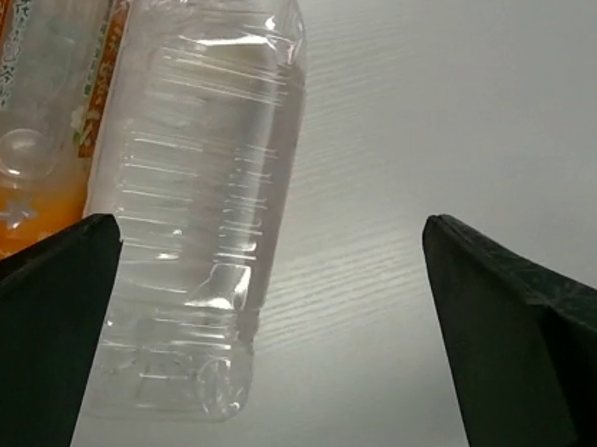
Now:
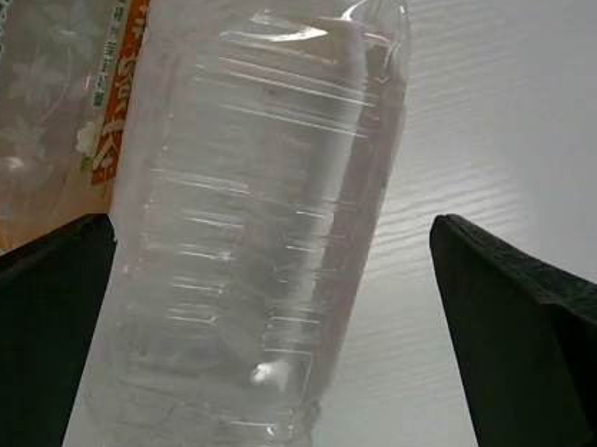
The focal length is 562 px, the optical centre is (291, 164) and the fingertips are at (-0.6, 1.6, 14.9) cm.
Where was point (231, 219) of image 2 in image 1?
[187, 169]
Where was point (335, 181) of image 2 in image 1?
[264, 136]
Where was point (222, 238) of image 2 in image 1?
[181, 183]
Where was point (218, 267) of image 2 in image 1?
[178, 204]
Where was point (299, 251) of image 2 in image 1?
[239, 187]
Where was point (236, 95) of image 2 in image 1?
[190, 81]
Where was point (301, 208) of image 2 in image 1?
[239, 156]
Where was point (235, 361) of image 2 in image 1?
[193, 275]
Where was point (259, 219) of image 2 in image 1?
[209, 167]
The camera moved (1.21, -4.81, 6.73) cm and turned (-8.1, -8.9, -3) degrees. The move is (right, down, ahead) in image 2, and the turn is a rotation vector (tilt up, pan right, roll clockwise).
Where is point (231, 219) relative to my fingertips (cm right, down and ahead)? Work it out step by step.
Same point in image 1: (187, 169)
Lens distortion: small
With the camera's turn undone = (187, 169) rotated by (8.1, 8.9, 3) degrees = (277, 86)
Shift in y = 86 - 219 = -133 px
Pixels from centre = 86 - 164 = -78 px
Depth = (focal length * move down - pixels from centre * move ahead) / shift = (562 * (-4.81) - (-78) * 6.73) / (-133) = (-2703.22 - (-524.94)) / (-133) = -2178.28 / (-133) = 16.4 cm
Right of the camera = (x - centre x) * depth / focal length = (231 - 291) * 16.4 / 562 = -1.8 cm
Down from the camera = (y - centre y) * depth / focal length = (219 - 164) * 16.4 / 562 = 1.6 cm
From the fingertips = (right, down, depth) - fingertips = (-1.8, 1.6, 16.4) - (-0.6, 1.6, 14.9) = (-1.2, 0.0, 1.5) cm
Is that point where the fingertips would close? maybe
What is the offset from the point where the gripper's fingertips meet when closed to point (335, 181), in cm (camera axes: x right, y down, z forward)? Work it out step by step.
Same point in image 1: (264, 136)
Lens distortion: small
With the camera's turn undone = (264, 136) rotated by (8.1, 8.9, 3) degrees = (356, 56)
Shift in y = 56 - 181 = -125 px
Pixels from centre = 56 - 164 = -108 px
Depth = (focal length * move down - pixels from centre * move ahead) / shift = (562 * (-4.81) - (-108) * 6.73) / (-125) = (-2703.22 - (-726.84)) / (-125) = -1976.38 / (-125) = 15.8 cm
Right of the camera = (x - centre x) * depth / focal length = (335 - 291) * 15.8 / 562 = 1.2 cm
Down from the camera = (y - centre y) * depth / focal length = (181 - 164) * 15.8 / 562 = 0.5 cm
From the fingertips = (right, down, depth) - fingertips = (1.2, 0.5, 15.8) - (-0.6, 1.6, 14.9) = (1.8, -1.1, 0.9) cm
Is that point where the fingertips would close? maybe
